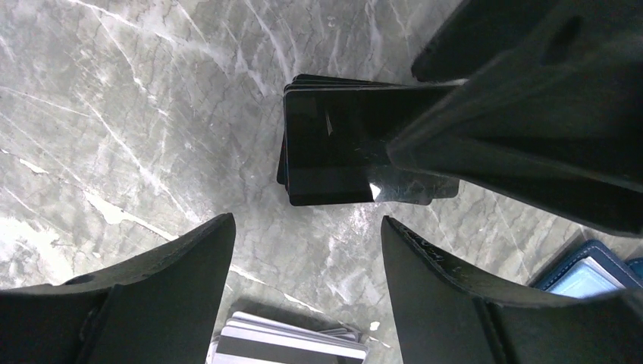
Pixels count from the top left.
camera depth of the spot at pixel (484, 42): 0.128 m.
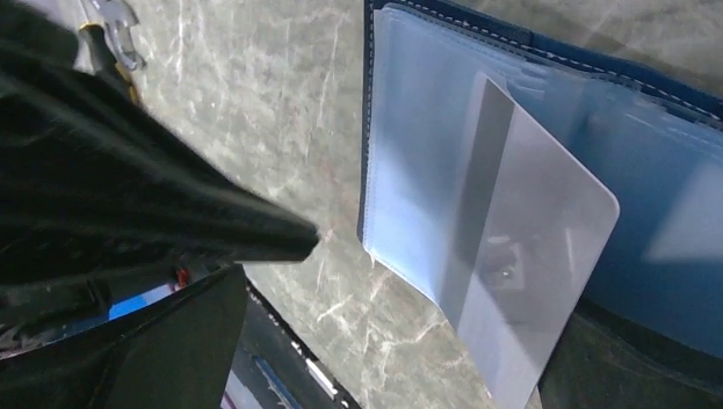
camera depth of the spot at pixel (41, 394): 0.069 m.
